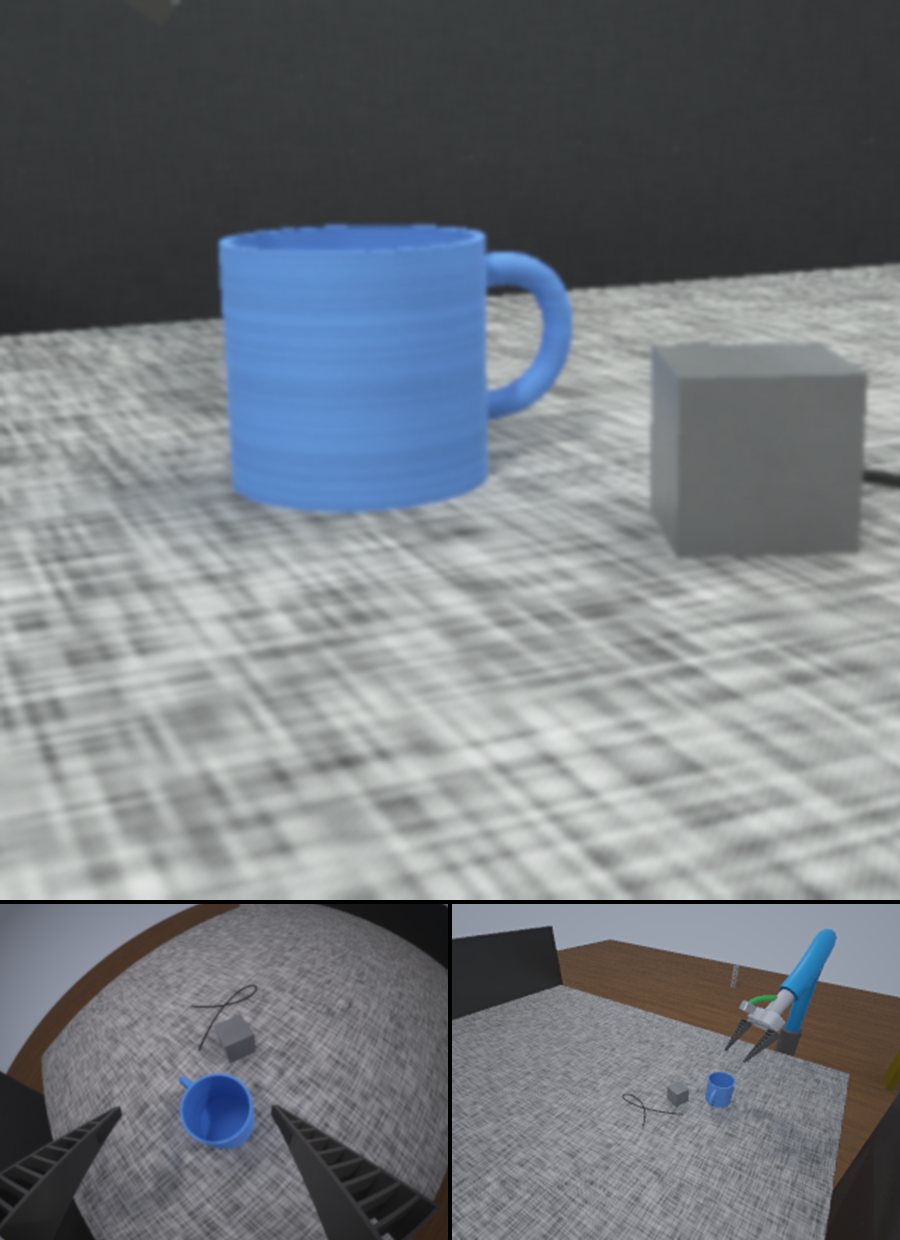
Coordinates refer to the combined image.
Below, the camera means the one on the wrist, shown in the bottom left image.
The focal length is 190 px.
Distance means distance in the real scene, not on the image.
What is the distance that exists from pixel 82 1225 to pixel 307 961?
946mm

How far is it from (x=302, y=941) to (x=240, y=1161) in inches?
24.36

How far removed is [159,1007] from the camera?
1.359 ft

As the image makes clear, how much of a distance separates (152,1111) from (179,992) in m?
0.295

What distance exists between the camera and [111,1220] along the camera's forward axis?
209 millimetres

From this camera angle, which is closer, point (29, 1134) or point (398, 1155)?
point (398, 1155)

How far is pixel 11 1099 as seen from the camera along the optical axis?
1.143 ft

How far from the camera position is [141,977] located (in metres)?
0.516

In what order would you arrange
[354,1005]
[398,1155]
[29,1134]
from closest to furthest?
[398,1155] → [354,1005] → [29,1134]

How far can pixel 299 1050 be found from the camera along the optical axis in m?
0.295

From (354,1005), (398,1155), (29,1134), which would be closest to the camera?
(398,1155)

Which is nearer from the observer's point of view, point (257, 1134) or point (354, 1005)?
point (257, 1134)

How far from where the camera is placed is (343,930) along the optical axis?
0.488m

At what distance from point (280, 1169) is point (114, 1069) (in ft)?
1.197

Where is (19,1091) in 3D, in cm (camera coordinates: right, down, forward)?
(-78.2, 6.6, 40.8)

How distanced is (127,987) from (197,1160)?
0.549 m

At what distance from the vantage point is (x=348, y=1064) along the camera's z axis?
10.50 inches

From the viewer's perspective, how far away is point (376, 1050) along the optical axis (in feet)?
0.873

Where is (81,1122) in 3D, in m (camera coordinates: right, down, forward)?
(-0.301, 0.106, 0.310)

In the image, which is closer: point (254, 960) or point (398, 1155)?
point (398, 1155)

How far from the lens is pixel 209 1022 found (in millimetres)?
358

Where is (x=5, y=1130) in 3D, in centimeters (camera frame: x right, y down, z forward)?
(-63.6, 16.7, 25.7)

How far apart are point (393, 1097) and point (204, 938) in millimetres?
717
